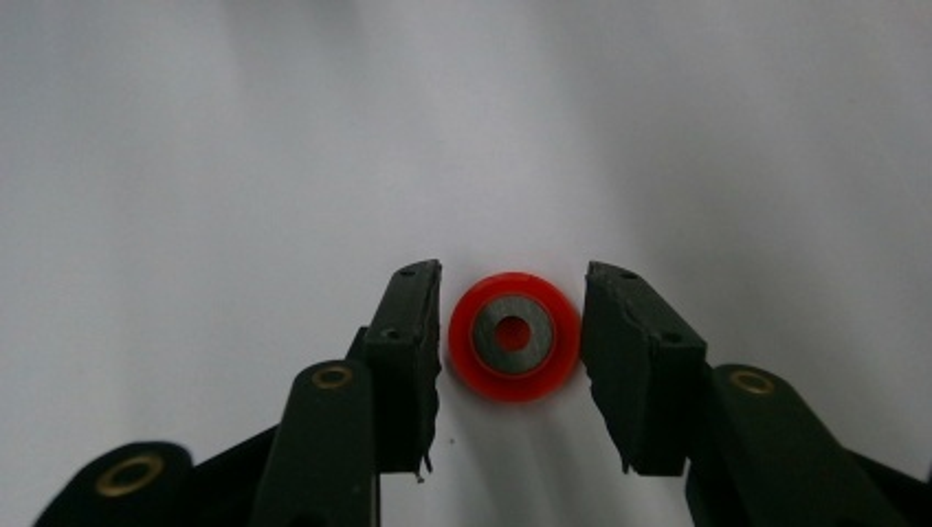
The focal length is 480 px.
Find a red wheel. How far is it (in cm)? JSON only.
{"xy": [515, 317], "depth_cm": 10.9}
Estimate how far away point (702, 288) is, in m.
0.112
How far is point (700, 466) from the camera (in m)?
0.068
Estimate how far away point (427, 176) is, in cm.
12.6
